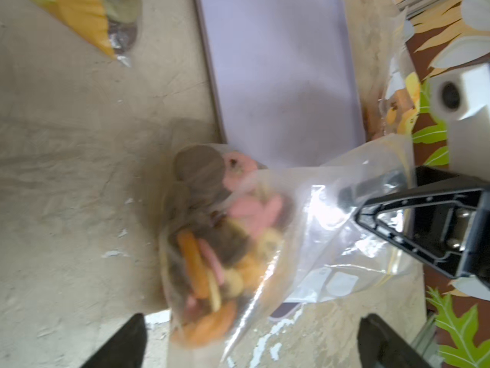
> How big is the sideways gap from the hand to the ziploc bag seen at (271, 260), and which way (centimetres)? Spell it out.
Right one centimetre.
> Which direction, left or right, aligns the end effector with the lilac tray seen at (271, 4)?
Right.
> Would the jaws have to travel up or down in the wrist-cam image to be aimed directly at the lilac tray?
Up.
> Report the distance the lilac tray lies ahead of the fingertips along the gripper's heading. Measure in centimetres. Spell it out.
Twenty-eight centimetres.
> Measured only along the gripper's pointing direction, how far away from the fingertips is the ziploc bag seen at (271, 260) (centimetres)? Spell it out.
Five centimetres.
